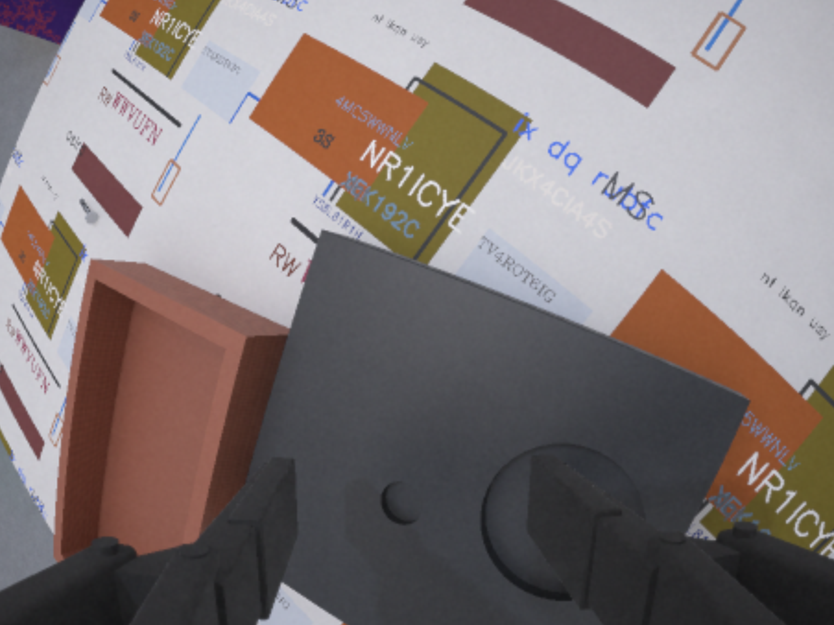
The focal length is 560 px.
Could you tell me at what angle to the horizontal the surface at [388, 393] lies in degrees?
Approximately 0°

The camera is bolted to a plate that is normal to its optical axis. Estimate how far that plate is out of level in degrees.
Approximately 23°

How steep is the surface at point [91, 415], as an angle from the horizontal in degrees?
Approximately 90°

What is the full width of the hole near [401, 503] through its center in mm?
Approximately 15 millimeters

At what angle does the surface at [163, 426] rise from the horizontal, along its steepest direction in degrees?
Approximately 0°

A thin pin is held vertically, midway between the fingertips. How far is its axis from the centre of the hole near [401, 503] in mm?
Approximately 19 millimeters

